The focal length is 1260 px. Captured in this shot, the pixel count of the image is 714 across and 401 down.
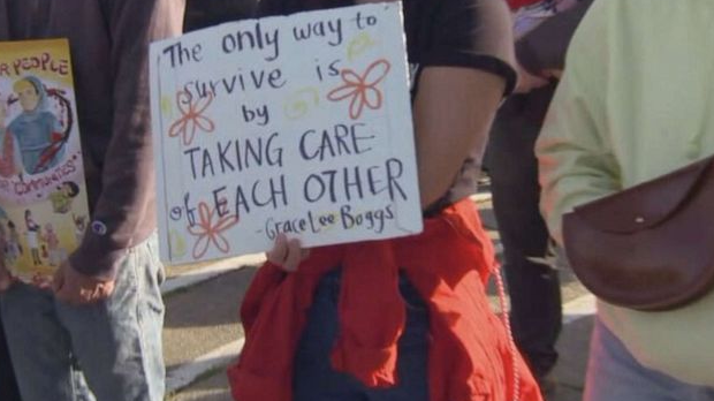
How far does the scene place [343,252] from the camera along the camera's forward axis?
7.88 ft

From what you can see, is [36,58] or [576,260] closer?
[576,260]

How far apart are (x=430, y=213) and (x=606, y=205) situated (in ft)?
1.23

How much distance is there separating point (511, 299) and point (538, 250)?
209 millimetres

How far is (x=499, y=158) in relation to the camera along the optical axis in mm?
4064

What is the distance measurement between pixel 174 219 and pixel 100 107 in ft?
1.73

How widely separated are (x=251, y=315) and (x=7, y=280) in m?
0.76

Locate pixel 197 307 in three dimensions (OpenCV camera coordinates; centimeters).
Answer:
(-66, 44, 524)

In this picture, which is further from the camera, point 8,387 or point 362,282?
point 8,387

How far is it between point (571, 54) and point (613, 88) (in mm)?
143

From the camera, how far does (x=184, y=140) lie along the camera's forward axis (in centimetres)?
240

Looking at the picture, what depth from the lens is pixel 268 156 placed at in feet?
7.67

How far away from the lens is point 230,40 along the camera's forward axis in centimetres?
237

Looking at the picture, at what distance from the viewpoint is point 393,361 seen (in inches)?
91.5

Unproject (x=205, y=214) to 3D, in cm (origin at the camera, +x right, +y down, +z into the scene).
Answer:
(-29, 3, 238)

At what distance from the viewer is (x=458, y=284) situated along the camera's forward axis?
2407 millimetres

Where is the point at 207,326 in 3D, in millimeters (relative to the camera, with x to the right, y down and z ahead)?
(-594, 502, 5036)

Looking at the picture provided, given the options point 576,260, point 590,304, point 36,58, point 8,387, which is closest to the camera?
point 576,260

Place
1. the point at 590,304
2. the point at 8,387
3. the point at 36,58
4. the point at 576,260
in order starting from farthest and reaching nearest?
the point at 590,304 → the point at 8,387 → the point at 36,58 → the point at 576,260

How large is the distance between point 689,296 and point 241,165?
842mm

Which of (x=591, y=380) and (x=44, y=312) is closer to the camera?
(x=591, y=380)

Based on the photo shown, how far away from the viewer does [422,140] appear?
2.32 m

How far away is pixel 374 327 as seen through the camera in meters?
2.32
